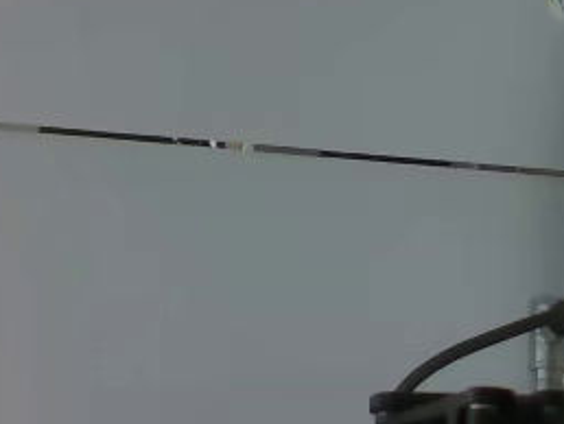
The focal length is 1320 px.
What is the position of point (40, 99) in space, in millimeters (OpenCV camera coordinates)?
(-148, -70, 828)

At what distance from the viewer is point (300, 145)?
0.85m

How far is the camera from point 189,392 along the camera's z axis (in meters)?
0.87

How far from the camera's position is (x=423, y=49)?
847 mm

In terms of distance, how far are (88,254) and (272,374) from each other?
141 millimetres

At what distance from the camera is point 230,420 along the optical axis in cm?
87.4

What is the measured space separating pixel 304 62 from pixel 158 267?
0.16 m

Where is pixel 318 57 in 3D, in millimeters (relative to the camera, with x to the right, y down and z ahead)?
(23, -98, 840)

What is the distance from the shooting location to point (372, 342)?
2.871ft

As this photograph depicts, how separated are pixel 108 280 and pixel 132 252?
2.3 centimetres

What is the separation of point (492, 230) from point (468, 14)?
0.14 m

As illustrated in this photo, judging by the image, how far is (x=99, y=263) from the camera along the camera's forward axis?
84.8 cm

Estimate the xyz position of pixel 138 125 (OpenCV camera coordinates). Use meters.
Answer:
(-0.089, -0.054, 0.837)

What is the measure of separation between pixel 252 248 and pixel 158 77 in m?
0.12

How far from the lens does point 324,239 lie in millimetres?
861

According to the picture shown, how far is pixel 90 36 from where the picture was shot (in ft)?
2.70

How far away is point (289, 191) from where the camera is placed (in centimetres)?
85.4
